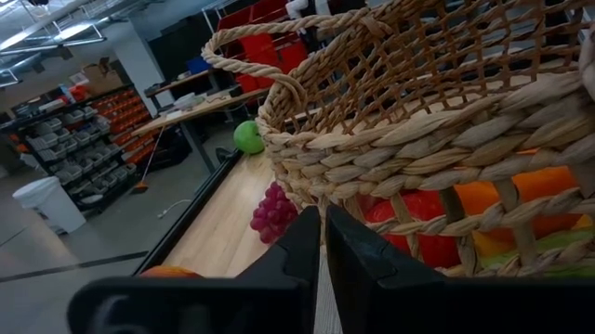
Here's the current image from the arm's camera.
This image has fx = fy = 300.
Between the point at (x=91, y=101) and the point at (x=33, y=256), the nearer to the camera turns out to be the point at (x=33, y=256).
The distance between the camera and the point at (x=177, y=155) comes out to 4.43 m.
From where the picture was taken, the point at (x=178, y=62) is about 5.04 m away.
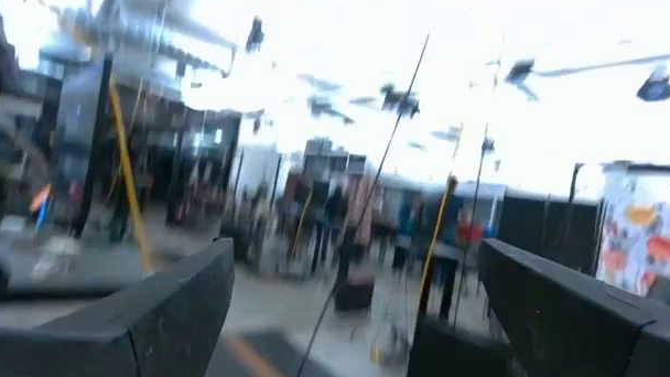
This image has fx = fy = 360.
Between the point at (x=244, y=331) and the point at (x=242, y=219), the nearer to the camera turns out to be the point at (x=244, y=331).
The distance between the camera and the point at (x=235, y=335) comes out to 2.94 m.
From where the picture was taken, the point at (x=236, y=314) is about 3.38 m away.
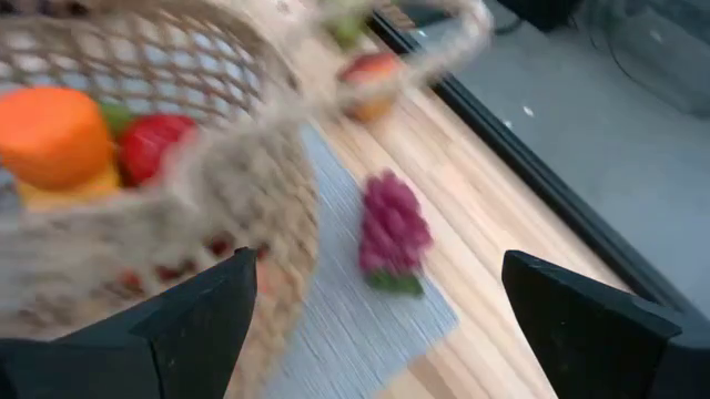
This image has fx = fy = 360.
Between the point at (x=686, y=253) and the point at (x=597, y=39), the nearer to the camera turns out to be the point at (x=686, y=253).
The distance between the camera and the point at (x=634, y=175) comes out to 1.77 m.
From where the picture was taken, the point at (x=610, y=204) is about 1.65 m away.
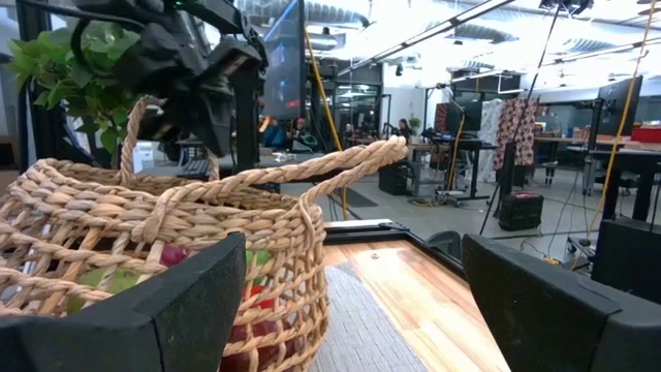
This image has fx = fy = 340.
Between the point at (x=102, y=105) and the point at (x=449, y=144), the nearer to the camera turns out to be the point at (x=102, y=105).
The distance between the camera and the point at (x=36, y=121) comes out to 0.56 m.
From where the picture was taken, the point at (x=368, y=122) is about 5.75 m away.
